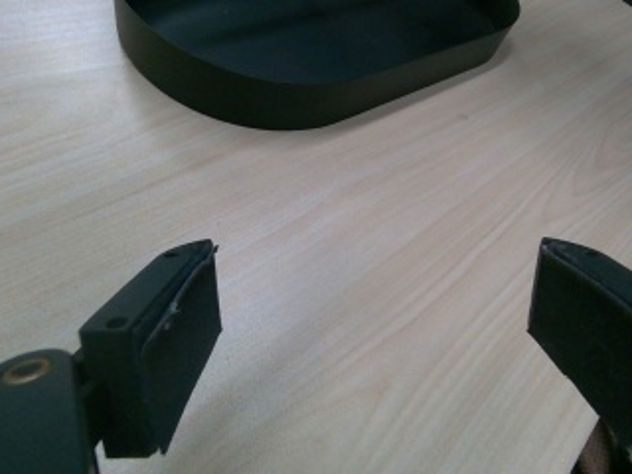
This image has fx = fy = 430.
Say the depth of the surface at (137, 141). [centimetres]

~19.1 centimetres

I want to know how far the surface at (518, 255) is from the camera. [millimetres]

~212 millimetres

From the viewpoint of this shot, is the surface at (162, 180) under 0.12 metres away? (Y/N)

N

